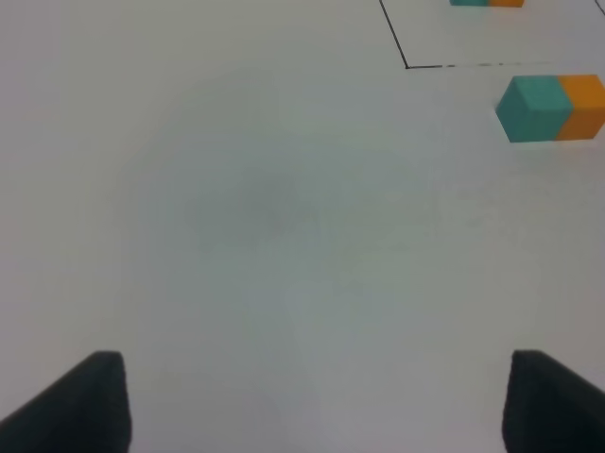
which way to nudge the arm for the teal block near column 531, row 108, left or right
right
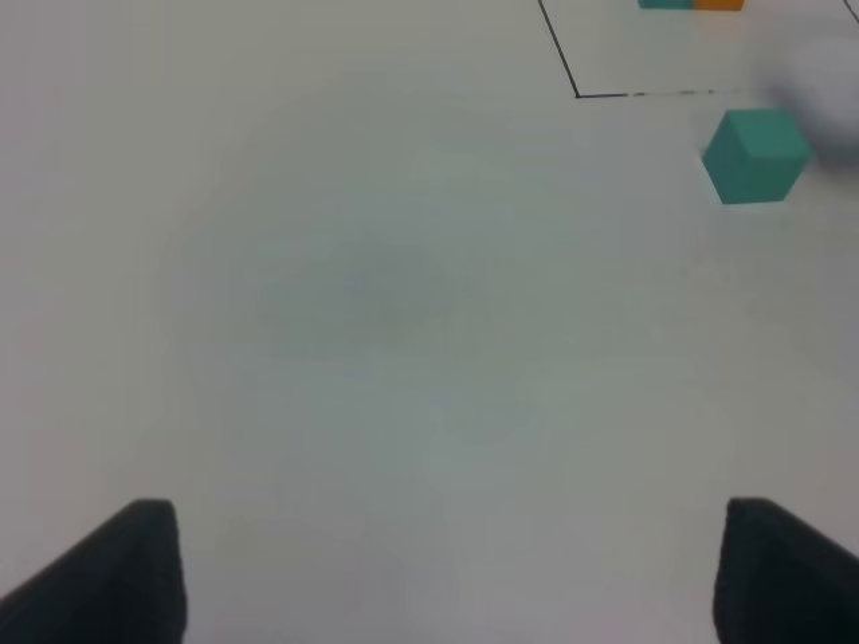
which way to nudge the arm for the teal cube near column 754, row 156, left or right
right
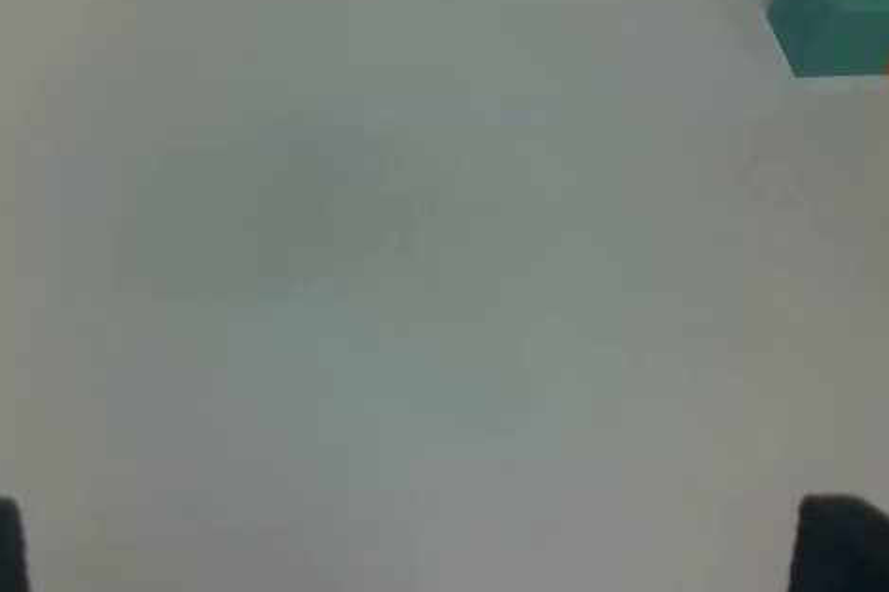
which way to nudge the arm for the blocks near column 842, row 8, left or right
right
